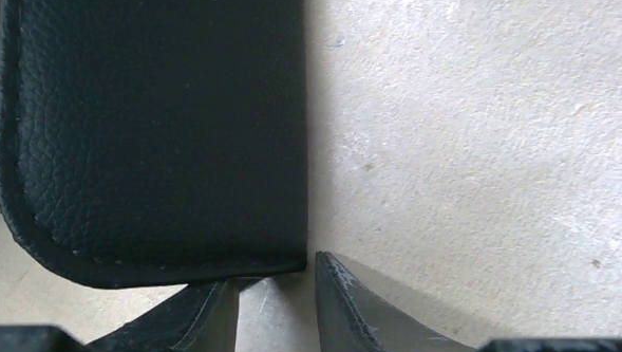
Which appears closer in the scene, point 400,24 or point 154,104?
point 154,104

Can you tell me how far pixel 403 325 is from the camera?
0.086 m

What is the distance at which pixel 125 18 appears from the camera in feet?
0.362

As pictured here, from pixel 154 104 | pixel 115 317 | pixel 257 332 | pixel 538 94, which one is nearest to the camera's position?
pixel 154 104

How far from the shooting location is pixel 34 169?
0.303ft

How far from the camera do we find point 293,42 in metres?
0.154

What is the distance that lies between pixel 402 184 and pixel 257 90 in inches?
2.13

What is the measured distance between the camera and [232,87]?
13.2 cm

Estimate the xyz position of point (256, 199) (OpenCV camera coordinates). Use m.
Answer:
(-0.016, 0.007, 0.132)

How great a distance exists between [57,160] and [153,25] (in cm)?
4.3

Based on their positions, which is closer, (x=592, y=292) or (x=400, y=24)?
(x=592, y=292)

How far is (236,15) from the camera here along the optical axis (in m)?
0.137

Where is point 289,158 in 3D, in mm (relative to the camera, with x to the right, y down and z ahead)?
(-7, -6, 144)

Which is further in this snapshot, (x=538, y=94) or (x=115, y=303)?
(x=115, y=303)

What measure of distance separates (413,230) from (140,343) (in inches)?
3.70

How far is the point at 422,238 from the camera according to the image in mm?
143

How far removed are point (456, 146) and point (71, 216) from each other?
0.108m

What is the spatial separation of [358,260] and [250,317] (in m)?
0.045

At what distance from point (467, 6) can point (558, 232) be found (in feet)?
0.236

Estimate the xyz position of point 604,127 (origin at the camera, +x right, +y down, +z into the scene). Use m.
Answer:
(0.080, -0.013, 0.129)

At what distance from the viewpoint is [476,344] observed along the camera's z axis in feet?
0.442

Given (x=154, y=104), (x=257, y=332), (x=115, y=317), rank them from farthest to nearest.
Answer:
1. (x=115, y=317)
2. (x=257, y=332)
3. (x=154, y=104)

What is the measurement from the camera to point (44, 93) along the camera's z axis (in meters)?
0.096
